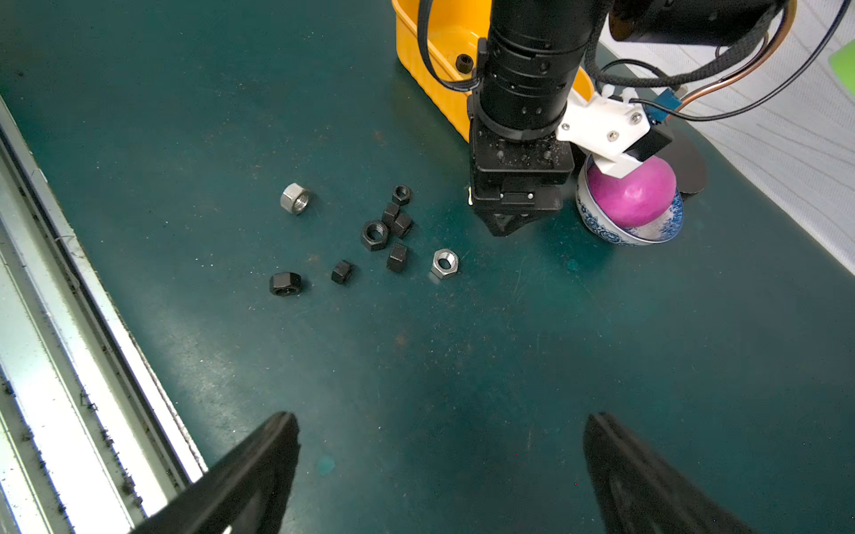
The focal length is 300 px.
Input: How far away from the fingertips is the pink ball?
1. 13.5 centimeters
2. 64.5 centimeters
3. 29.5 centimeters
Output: 3. 29.5 centimeters
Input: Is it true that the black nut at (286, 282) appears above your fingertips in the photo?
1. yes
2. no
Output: 1. yes
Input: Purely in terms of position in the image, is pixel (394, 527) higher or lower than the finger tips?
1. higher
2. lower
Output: 2. lower
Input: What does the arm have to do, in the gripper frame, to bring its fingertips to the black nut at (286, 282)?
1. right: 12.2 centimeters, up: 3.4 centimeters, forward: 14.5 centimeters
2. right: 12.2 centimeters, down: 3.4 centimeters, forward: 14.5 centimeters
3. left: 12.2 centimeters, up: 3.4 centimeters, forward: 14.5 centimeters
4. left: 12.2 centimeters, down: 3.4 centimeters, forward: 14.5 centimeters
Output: 4. left: 12.2 centimeters, down: 3.4 centimeters, forward: 14.5 centimeters
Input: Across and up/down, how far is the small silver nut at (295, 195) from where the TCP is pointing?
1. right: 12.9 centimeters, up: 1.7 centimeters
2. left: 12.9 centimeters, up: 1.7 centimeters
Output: 2. left: 12.9 centimeters, up: 1.7 centimeters
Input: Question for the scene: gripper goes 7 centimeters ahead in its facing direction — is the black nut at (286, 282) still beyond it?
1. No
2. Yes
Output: 2. Yes
